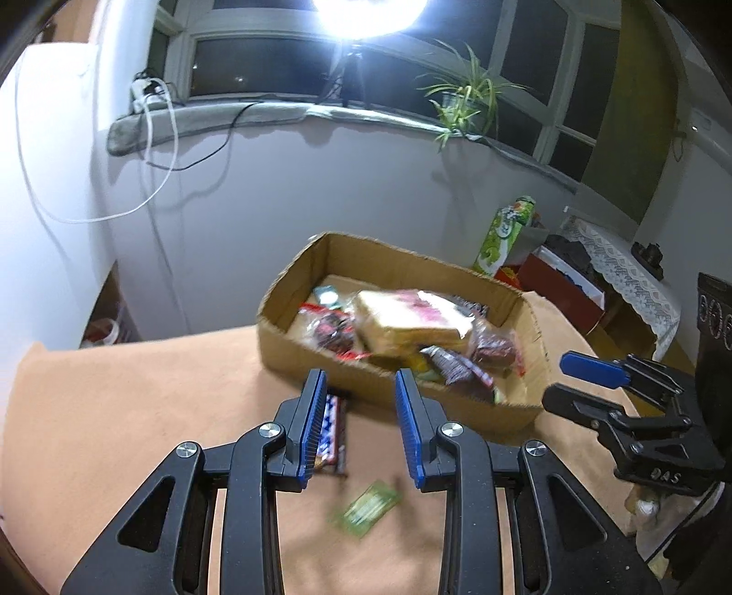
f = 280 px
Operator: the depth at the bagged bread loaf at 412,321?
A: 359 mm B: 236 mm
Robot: B
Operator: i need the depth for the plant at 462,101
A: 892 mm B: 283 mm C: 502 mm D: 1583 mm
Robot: C
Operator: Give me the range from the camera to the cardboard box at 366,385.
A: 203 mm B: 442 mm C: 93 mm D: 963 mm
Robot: A
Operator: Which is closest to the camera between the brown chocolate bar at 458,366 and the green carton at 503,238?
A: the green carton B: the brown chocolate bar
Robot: B
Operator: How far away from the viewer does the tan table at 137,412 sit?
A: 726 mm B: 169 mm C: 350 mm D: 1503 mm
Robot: B
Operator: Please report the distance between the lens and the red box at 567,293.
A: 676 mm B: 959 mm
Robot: A
